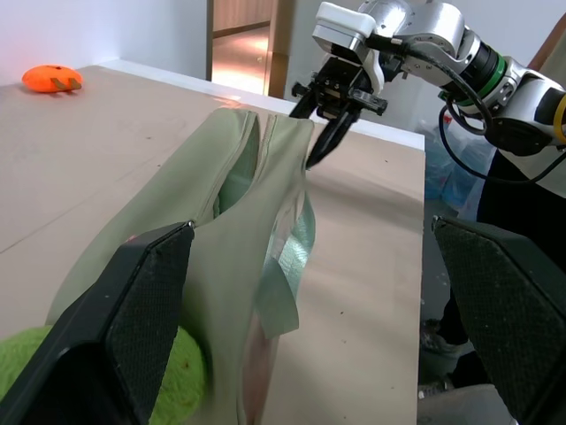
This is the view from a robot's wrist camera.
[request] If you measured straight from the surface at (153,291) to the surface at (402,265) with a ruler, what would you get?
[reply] Around 0.351m.
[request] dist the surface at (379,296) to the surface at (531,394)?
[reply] Around 0.286m.
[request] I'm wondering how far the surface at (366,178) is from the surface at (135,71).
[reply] Around 0.647m.
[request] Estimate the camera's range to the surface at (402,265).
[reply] Around 0.385m.
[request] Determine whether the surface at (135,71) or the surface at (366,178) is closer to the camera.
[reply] The surface at (366,178).
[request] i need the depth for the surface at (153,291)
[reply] Around 0.074m.
